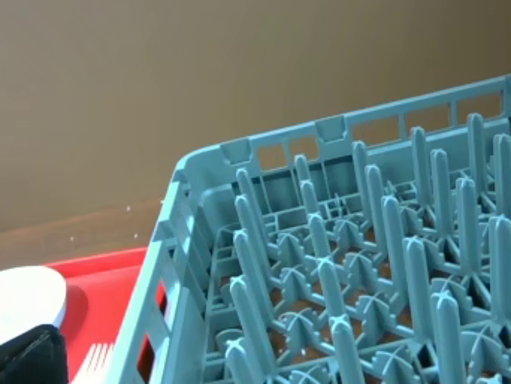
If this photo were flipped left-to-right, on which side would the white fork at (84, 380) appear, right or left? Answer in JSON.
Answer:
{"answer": "right"}
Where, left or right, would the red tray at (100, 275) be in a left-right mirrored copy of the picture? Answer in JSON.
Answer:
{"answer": "right"}
